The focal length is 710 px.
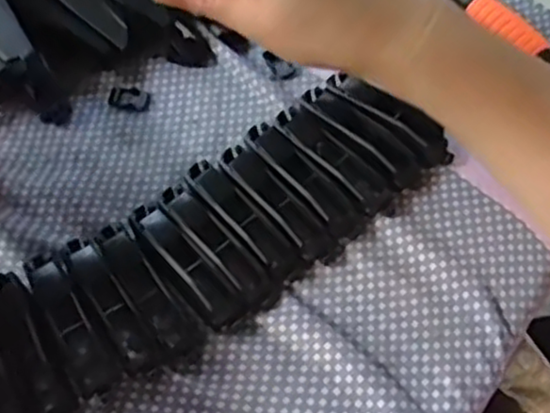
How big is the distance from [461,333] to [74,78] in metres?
0.246

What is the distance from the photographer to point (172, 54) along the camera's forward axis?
39.7 cm

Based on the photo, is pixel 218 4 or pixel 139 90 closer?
pixel 218 4

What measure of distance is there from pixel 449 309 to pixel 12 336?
0.644ft

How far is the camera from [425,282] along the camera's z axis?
1.097 ft

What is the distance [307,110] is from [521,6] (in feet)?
0.501

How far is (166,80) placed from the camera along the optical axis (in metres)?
0.396

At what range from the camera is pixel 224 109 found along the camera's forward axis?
1.266 feet

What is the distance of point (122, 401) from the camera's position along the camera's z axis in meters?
0.312

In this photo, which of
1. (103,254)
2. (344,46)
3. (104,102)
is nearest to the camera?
(344,46)

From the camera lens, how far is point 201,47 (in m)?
0.396

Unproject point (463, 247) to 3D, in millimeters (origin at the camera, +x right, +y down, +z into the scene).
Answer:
(92, 20, 341)

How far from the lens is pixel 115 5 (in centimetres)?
39.1

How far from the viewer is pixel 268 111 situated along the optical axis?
38.3cm

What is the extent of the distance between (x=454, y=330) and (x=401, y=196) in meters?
0.072

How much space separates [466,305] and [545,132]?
8.6 cm

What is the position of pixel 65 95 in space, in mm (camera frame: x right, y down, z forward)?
(-116, -61, 392)

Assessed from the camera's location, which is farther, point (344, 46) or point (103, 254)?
point (103, 254)

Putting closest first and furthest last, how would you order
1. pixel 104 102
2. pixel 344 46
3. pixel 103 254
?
pixel 344 46 < pixel 103 254 < pixel 104 102

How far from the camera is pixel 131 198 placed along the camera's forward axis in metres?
0.361

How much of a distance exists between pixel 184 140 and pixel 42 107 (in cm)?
8.1

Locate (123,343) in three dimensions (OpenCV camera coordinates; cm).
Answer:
(-6.9, 6.2, 32.2)
